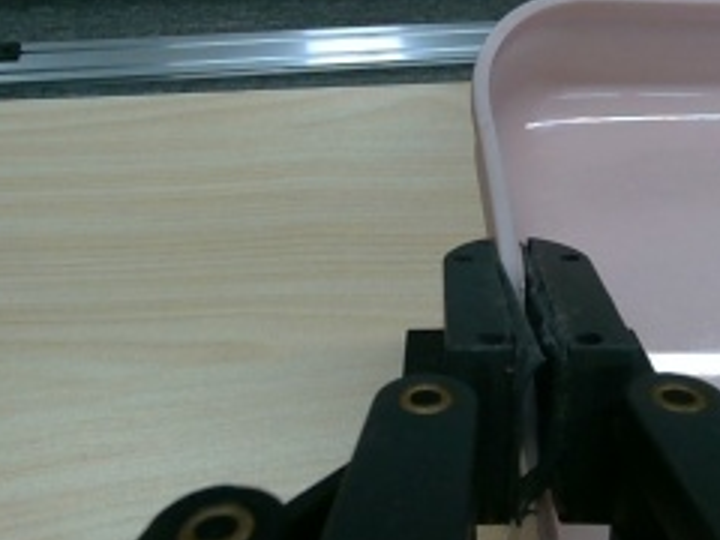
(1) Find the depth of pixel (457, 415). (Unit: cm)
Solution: About 6.8 centimetres
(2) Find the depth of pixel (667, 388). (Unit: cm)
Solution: About 6.8 centimetres
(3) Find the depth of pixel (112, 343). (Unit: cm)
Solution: About 23.3 centimetres
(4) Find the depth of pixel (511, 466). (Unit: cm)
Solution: About 8.0 centimetres
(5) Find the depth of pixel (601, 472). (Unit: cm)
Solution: About 7.6 centimetres
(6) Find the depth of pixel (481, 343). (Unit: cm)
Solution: About 8.0 centimetres
